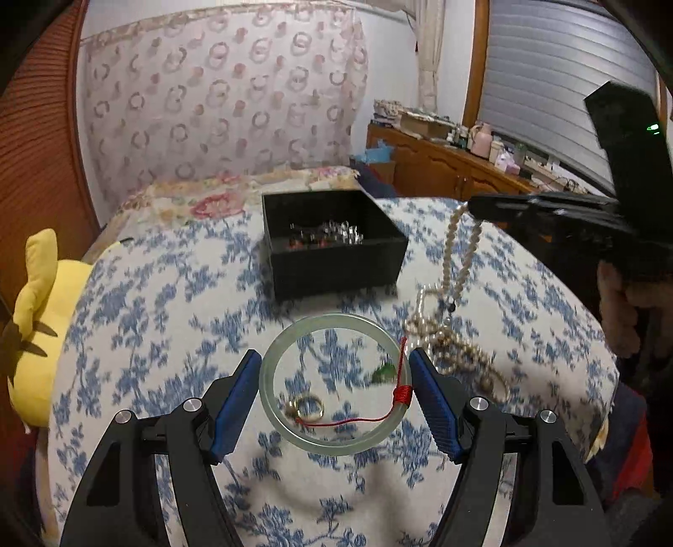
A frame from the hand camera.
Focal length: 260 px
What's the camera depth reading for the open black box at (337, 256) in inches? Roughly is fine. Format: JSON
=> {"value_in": 9}
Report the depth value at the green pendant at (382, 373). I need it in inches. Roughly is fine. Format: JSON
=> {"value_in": 7}
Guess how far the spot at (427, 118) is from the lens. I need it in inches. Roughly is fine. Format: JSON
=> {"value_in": 56}
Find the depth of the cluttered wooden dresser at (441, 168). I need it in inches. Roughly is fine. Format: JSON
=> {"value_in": 58}
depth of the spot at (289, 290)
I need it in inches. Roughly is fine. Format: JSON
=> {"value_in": 9}
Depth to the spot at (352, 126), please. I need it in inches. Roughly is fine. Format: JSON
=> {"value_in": 77}
